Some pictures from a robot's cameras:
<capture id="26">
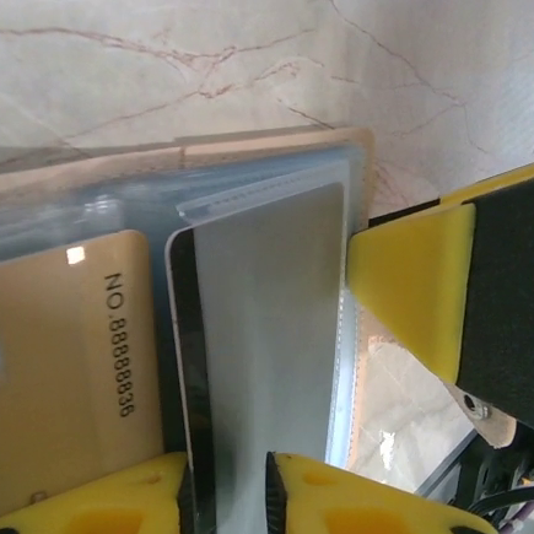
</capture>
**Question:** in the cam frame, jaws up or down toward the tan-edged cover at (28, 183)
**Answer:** Up

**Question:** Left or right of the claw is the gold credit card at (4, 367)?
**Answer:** Left

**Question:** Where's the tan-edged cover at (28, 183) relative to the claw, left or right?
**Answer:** Left

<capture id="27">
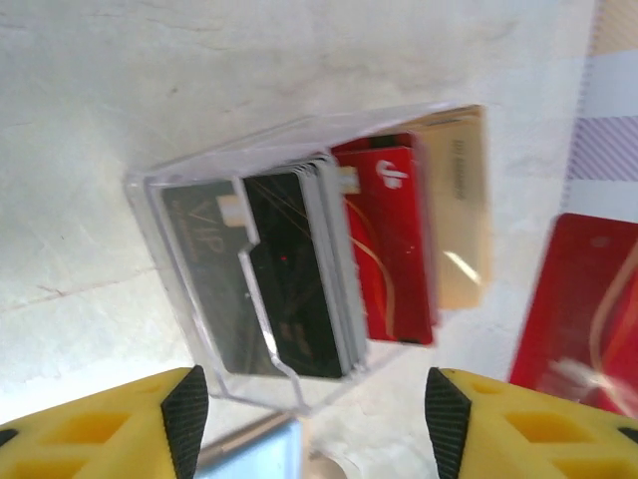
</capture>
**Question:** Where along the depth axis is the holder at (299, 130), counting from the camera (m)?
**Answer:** 0.189 m

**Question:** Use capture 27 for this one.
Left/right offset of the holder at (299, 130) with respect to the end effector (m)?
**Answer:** Left: 0.007 m

